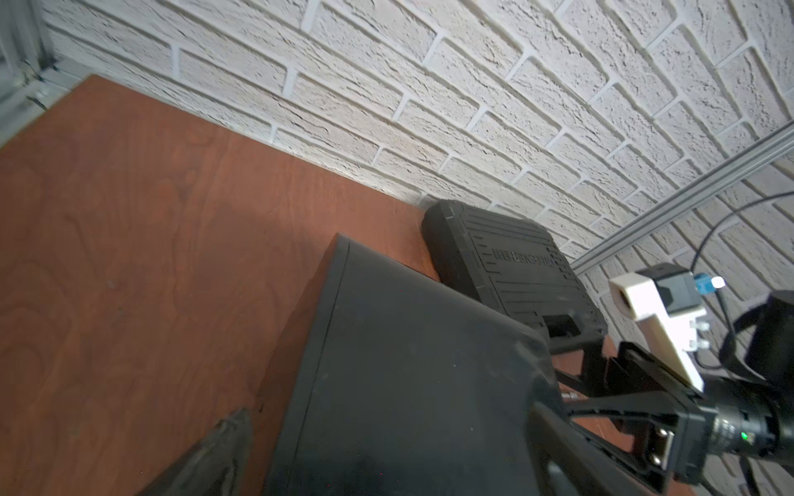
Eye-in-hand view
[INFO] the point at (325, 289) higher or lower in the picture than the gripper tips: Higher.
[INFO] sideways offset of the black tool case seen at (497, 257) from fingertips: Right 7.3 in.
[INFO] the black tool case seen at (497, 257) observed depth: 19.1 in.
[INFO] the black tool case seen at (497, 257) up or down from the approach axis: Down.
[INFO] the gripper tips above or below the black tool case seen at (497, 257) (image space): Below.
